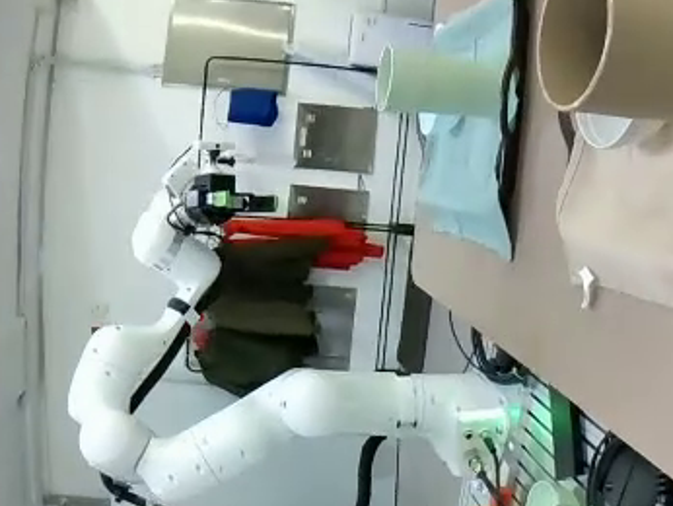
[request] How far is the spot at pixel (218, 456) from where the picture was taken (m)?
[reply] Approx. 1.05 meters
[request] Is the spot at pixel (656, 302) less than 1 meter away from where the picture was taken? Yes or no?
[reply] Yes
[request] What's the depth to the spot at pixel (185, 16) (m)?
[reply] Approx. 4.12 meters
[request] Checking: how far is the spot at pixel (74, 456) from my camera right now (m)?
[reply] Approx. 4.61 meters
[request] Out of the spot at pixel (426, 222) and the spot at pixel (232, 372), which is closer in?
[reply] The spot at pixel (426, 222)
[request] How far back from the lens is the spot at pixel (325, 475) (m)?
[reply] Approx. 4.58 meters
